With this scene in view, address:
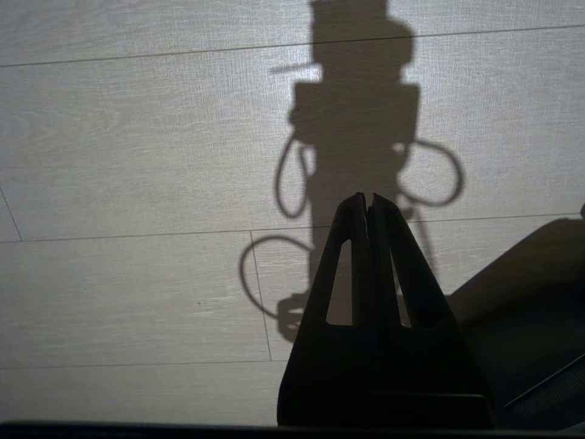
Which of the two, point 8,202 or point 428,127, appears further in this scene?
point 8,202

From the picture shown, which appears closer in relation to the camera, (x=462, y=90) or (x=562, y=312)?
(x=462, y=90)

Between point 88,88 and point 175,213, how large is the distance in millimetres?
155

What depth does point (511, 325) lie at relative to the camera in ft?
1.434

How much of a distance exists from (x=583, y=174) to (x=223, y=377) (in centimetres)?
51.9

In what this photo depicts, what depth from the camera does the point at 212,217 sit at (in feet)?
1.543

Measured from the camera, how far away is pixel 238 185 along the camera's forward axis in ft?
1.482

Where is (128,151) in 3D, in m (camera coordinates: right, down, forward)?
(-0.177, -0.074, 0.453)

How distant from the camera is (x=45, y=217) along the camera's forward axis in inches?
19.60

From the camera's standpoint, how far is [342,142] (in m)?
0.421

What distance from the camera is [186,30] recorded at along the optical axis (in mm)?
399

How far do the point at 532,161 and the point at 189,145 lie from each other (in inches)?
14.62

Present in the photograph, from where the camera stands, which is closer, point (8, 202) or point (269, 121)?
point (269, 121)

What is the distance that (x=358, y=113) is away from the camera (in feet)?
1.341

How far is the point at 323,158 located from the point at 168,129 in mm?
168

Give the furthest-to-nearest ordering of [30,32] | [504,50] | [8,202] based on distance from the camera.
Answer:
[8,202] > [30,32] > [504,50]

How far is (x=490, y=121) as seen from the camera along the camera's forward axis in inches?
15.56

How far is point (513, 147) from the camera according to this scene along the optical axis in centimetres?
40.2

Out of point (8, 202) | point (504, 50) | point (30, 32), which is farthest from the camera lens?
point (8, 202)

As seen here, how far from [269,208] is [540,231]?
313 millimetres

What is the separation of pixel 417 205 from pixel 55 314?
1.602 ft

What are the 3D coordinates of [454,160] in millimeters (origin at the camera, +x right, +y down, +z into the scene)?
(174, -64, 414)

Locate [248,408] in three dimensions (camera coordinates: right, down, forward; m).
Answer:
(-0.062, 0.275, 0.581)
